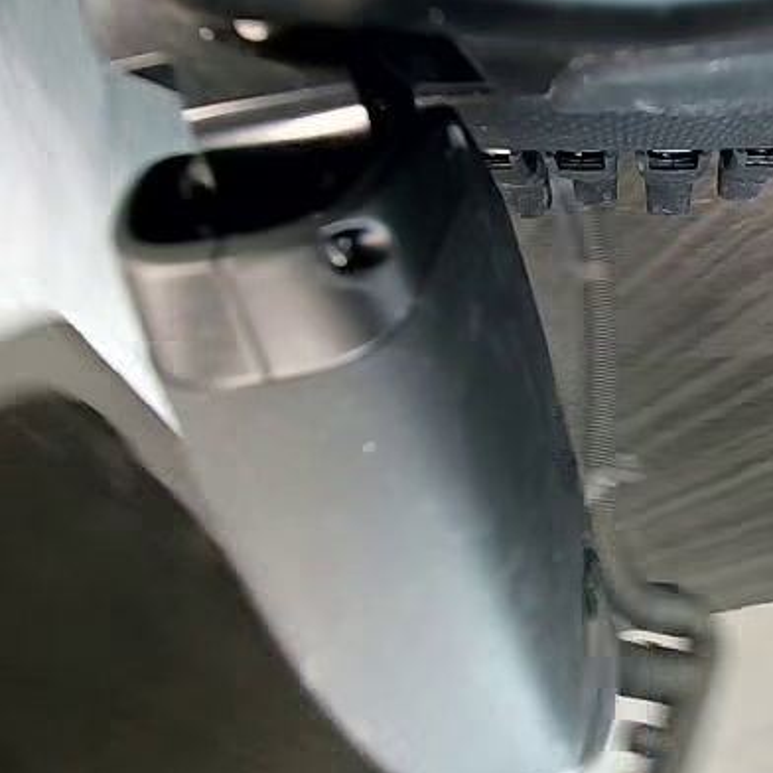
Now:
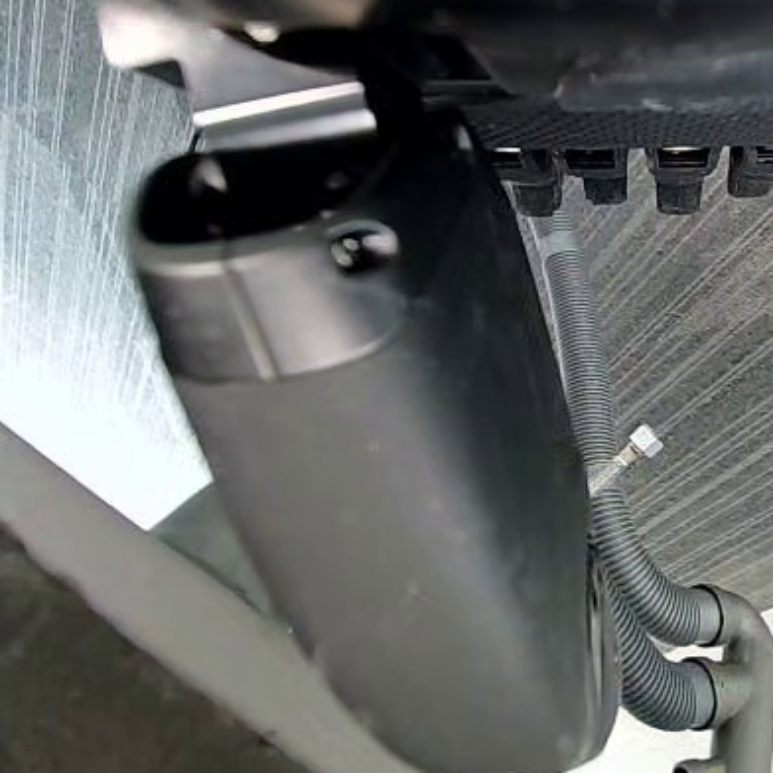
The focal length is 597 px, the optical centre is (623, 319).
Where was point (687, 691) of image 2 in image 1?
[637, 669]
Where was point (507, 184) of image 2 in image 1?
on the gripper
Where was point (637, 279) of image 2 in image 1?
[665, 300]
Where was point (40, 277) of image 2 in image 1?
hidden
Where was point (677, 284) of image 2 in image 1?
[699, 312]
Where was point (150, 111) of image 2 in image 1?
hidden
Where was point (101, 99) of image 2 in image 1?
hidden
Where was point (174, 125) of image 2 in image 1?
hidden
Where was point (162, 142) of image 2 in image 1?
hidden
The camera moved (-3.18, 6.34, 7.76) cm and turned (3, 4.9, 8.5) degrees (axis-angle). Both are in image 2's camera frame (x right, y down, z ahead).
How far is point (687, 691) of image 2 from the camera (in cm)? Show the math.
In image 1: (637, 669)
Lens distortion: small
Corrected for the turn = (637, 669) rotated by (-3, -4.9, -8.5) degrees = (641, 709)
Shift in x = 641 − 687 = -46 px
Pixels from centre = 641 − 623 = 18 px
Depth = (focal length × move right − pixels from centre × move ahead) ÷ shift = (597 × (-3.18) − 18 × 7.76) ÷ (-46) = (-1898.46 − 139.68) ÷ (-46) = -2038.14 ÷ (-46) = 44.3 cm
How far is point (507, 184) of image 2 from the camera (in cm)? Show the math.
In image 1: it moves with the camera, so can't triangulate
Estimated depth ≈ 11.0 cm
